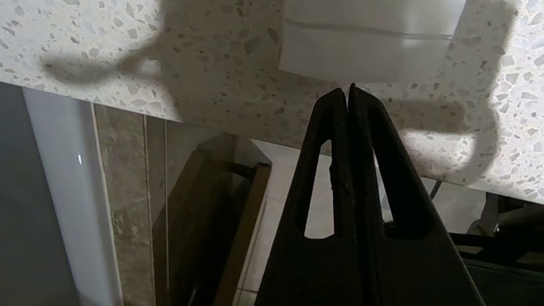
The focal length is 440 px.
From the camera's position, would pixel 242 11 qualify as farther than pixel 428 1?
Yes

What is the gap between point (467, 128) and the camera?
6.23 inches

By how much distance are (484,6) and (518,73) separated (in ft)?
0.09

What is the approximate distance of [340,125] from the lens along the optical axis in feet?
0.37

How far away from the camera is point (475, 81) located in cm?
14.5

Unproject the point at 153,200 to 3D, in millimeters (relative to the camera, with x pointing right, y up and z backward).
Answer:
(-169, -68, -659)

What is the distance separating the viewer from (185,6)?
0.15m

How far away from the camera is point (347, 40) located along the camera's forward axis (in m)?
0.11

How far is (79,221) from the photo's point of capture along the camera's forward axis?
660 millimetres

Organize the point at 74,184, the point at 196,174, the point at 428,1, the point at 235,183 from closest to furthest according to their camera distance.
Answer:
the point at 428,1 → the point at 74,184 → the point at 196,174 → the point at 235,183

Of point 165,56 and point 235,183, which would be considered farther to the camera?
point 235,183

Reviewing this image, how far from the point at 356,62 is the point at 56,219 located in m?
0.66

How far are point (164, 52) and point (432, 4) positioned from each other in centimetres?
10.0

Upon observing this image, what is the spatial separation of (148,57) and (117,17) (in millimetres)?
17

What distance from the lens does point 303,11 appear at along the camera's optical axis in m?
0.11

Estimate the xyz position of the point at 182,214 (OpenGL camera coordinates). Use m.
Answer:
(-0.168, -0.116, -0.867)

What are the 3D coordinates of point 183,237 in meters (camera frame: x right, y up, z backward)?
(-0.173, -0.167, -0.909)

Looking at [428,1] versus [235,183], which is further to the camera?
[235,183]

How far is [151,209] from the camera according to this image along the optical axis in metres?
0.66

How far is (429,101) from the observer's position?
154 millimetres

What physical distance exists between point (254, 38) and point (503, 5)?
82 millimetres

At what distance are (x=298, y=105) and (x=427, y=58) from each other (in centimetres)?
6.5

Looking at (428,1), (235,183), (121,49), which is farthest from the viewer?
(235,183)
